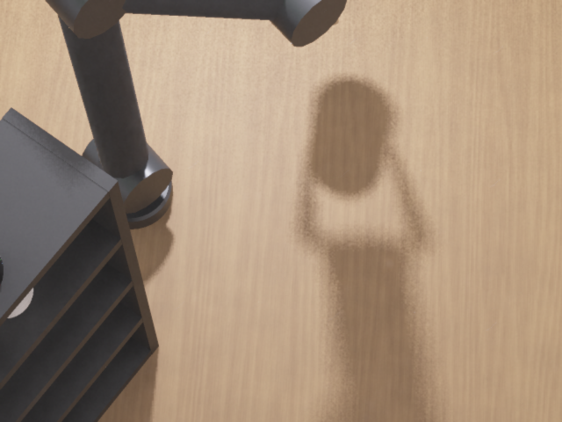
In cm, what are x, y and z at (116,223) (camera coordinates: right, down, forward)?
(-18.9, 1.5, 193.9)

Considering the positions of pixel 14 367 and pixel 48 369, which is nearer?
pixel 14 367

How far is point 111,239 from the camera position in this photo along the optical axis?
197.9cm

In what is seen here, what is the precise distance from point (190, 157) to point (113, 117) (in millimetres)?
338

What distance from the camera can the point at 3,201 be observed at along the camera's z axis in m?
1.851

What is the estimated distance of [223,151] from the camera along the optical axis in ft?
8.175

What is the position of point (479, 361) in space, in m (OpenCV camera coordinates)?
(0.277, 0.210, 2.357)

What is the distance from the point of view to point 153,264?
242.3cm

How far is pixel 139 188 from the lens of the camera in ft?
7.679

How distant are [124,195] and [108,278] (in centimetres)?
25.4

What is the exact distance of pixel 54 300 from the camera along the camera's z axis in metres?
1.950

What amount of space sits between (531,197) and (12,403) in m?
0.841

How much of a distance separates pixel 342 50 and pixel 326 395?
1.780 ft

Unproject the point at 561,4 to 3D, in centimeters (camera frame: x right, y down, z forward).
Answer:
(42.9, -31.5, 258.2)

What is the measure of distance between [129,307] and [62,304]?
0.933ft

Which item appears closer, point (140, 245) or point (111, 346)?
point (111, 346)

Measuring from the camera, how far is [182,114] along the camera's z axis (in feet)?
8.258

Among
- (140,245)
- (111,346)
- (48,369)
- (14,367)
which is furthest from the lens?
(140,245)

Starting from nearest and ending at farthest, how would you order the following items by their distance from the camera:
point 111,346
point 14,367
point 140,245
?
point 14,367 < point 111,346 < point 140,245

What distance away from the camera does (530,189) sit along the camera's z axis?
246.0 cm

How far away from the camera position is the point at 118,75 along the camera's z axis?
6.811 ft

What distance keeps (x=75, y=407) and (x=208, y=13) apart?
2.085 ft
